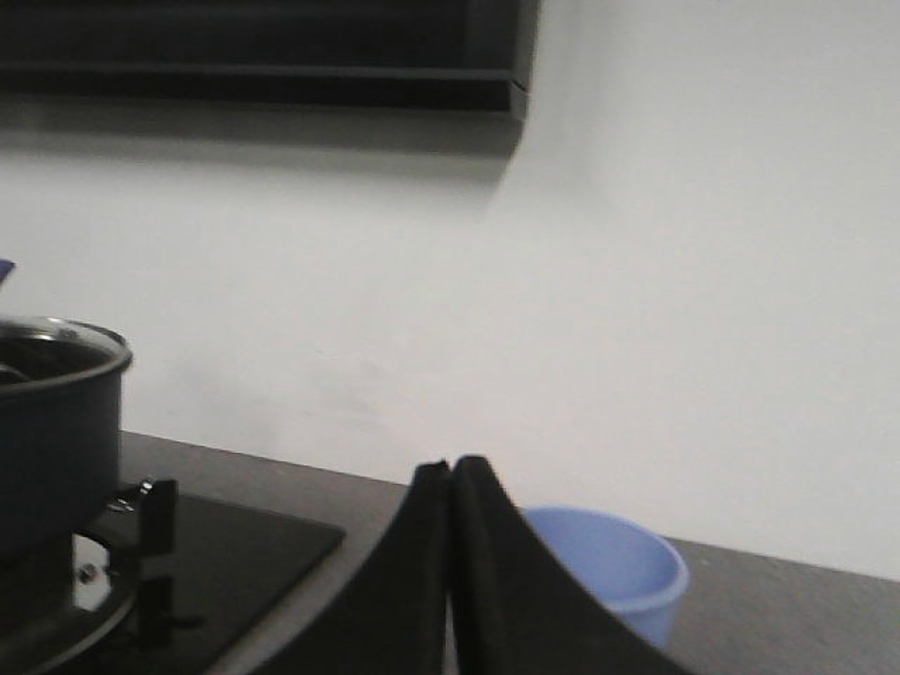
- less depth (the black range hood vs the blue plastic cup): the blue plastic cup
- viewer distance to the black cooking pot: 0.327 m
